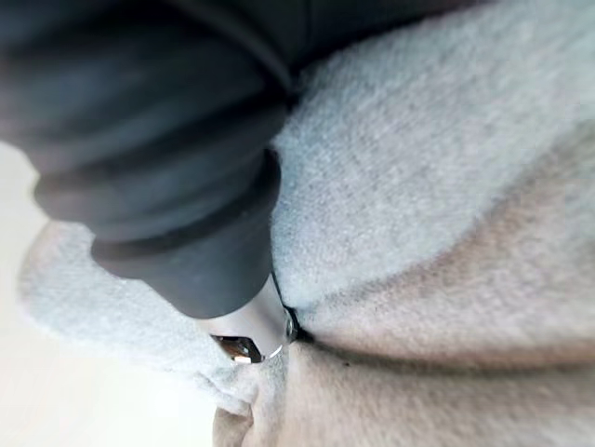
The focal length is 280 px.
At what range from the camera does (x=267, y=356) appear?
8.8 centimetres

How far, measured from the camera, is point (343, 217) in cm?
6.8

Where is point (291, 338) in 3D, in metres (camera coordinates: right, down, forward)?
(0.000, 0.036, 0.098)

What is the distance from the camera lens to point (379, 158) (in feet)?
0.20

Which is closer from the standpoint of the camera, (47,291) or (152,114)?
(152,114)

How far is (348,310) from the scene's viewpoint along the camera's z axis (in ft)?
0.25

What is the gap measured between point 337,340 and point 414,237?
37 mm

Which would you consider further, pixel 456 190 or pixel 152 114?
pixel 456 190

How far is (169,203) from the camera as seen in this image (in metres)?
0.05

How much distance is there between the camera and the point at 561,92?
0.05m

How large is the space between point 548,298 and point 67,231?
107 millimetres

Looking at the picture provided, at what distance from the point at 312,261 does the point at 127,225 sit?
0.04 metres

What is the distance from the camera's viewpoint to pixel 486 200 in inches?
2.38

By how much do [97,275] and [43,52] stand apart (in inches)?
2.36

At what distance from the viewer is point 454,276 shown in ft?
0.21

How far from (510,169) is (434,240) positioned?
0.80 inches

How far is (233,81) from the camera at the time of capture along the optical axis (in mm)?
44

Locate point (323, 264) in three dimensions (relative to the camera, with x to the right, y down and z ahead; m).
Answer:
(0.009, 0.008, 0.073)

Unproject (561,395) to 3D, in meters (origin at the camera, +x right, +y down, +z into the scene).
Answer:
(0.048, 0.028, 0.048)
